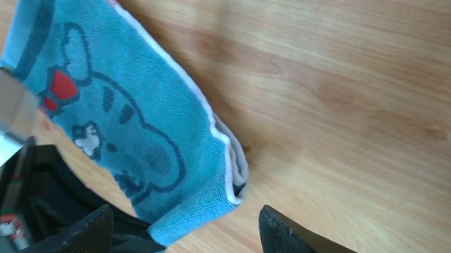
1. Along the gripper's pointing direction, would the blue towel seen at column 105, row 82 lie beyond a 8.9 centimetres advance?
yes
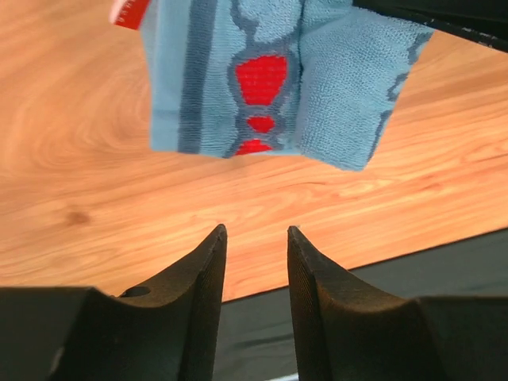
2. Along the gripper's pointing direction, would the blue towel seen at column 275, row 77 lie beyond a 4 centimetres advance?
yes
